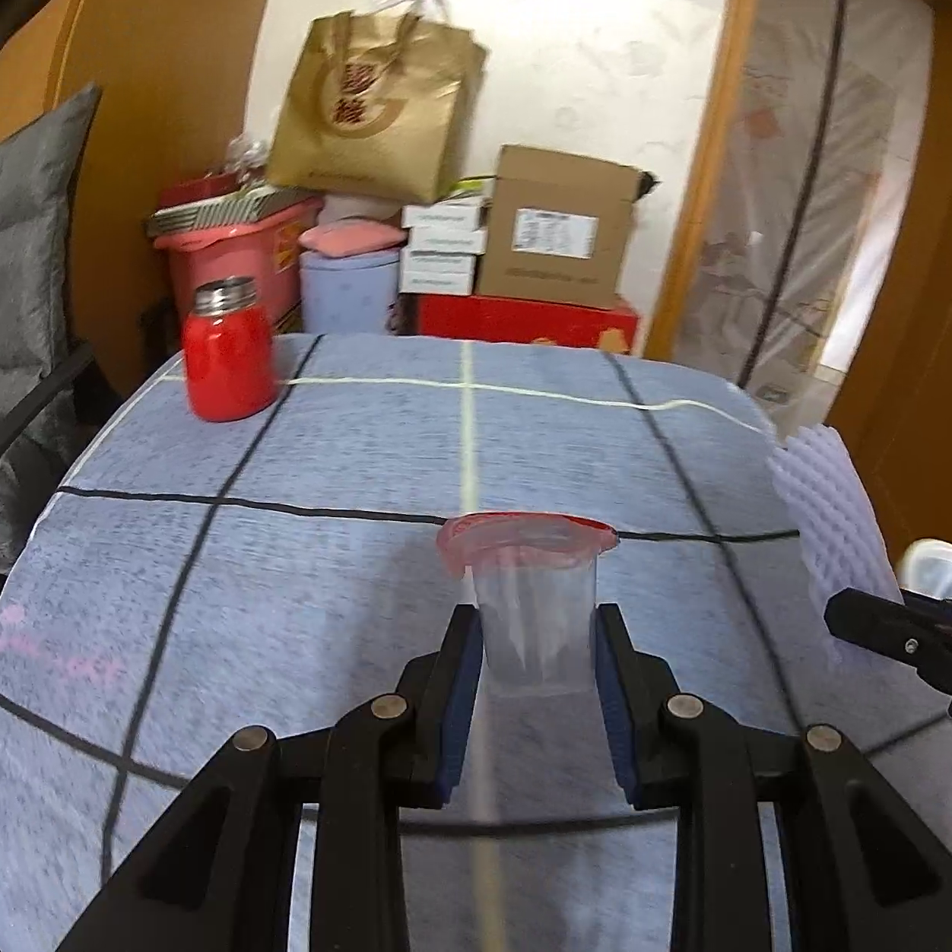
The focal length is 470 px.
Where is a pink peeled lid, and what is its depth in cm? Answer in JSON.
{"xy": [508, 538], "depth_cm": 10.8}
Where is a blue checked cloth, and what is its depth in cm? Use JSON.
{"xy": [208, 579], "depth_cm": 19.4}
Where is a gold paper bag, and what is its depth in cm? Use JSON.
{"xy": [360, 126], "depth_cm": 48.4}
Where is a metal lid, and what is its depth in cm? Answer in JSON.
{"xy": [230, 294], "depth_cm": 27.0}
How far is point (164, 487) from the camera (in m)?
0.234
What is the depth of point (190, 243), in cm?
47.8
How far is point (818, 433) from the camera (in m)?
0.186
